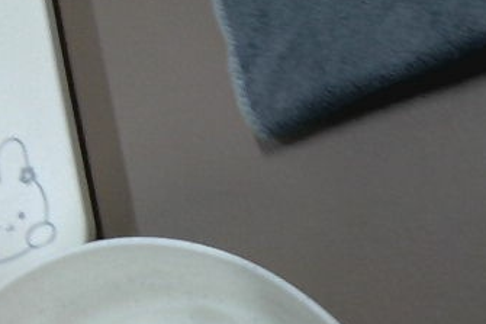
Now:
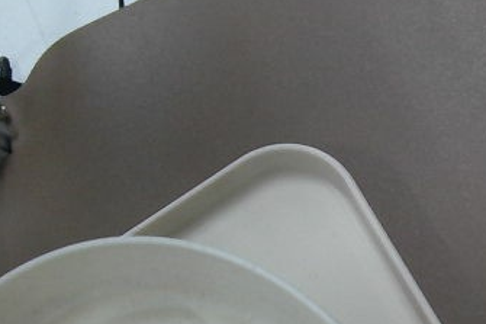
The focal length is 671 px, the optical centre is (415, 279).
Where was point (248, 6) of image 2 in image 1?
out of view
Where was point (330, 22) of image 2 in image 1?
out of view
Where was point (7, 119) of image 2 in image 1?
out of view
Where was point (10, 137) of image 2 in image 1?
out of view
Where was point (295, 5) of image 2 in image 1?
out of view
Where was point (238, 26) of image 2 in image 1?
out of view
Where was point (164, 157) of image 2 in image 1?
out of view
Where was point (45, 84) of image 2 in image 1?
out of view
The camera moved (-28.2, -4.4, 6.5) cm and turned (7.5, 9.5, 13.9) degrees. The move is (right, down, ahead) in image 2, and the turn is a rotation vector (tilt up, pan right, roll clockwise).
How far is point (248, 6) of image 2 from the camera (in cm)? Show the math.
Same point in image 1: out of view, so can't triangulate
Estimated depth ≈ 30.2 cm
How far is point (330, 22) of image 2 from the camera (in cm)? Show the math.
Same point in image 1: out of view, so can't triangulate
Estimated depth ≈ 29.2 cm
